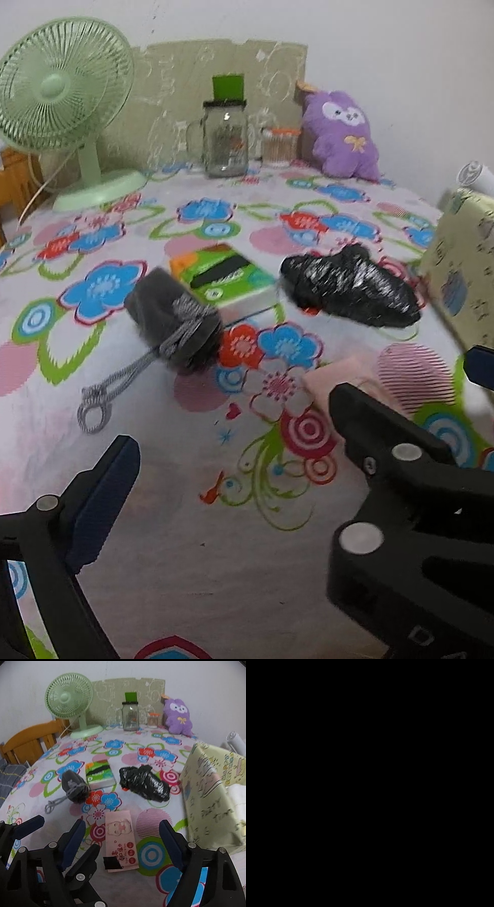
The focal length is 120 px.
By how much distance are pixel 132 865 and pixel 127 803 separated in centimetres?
10.4

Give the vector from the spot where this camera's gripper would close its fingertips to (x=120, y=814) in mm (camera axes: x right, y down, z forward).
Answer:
(-4, 4, 51)

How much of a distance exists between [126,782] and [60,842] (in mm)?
158

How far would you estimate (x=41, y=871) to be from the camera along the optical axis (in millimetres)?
105

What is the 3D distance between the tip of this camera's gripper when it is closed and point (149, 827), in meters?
0.058

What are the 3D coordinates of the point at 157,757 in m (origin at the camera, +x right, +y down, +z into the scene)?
(0.094, -0.073, 0.307)

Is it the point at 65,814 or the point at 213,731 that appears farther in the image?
the point at 213,731

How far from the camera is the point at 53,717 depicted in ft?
1.839

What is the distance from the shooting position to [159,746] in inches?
14.32

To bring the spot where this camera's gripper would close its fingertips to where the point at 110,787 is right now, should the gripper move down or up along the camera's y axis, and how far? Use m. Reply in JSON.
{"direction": "up", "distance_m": 0.037}

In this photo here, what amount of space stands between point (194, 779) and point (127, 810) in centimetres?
11.7

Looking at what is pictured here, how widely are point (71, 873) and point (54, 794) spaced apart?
0.680 ft

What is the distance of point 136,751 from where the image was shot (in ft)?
1.101

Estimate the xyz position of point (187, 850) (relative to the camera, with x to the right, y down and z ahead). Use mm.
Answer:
(46, 46, 63)

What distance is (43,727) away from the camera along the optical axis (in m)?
0.574

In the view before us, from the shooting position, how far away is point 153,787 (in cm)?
19.1

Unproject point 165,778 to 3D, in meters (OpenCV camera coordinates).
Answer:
(0.092, -0.013, 0.243)

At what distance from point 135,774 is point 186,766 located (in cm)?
9.4

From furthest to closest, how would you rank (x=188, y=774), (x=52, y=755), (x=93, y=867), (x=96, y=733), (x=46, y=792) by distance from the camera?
1. (x=96, y=733)
2. (x=52, y=755)
3. (x=46, y=792)
4. (x=188, y=774)
5. (x=93, y=867)

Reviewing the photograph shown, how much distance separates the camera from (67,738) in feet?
1.732

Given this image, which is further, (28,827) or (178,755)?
(178,755)

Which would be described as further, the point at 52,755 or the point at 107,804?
the point at 52,755

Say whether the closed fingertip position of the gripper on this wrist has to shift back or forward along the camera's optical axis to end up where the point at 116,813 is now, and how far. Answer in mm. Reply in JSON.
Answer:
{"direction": "forward", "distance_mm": 54}

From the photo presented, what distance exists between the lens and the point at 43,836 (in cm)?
15.5

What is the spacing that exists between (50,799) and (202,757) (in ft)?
0.944

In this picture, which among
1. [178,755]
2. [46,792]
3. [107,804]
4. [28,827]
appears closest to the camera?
[28,827]

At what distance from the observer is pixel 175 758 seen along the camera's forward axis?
0.301 meters
